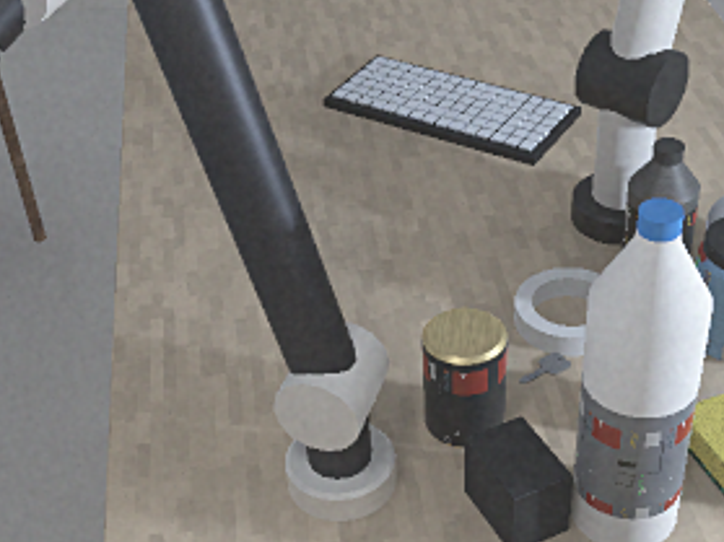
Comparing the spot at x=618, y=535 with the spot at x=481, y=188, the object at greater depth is the spot at x=481, y=188.
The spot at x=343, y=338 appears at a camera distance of 957mm.
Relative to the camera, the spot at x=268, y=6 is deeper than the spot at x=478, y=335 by 774mm.
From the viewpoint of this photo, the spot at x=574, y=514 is 1015mm away.
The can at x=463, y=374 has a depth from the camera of 1034mm.
